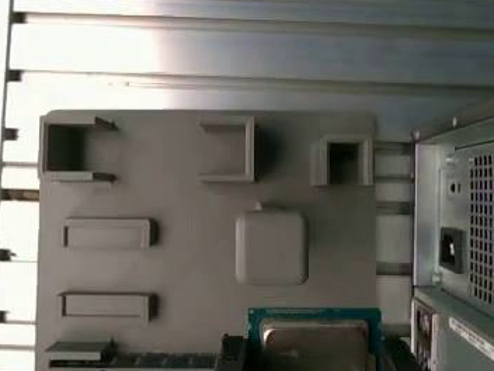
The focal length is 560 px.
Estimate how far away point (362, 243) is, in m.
0.361
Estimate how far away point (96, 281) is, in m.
0.355
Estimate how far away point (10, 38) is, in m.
0.376
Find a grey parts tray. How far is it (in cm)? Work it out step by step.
Pixel: (185, 219)
Endpoints: (38, 268), (375, 268)
Size in the image = 375 - 38 = 337 px
Actual size ≈ 21.8 cm
Depth = focal length · actual size / size in the image = 560 · 21.8 / 337 = 36.2 cm
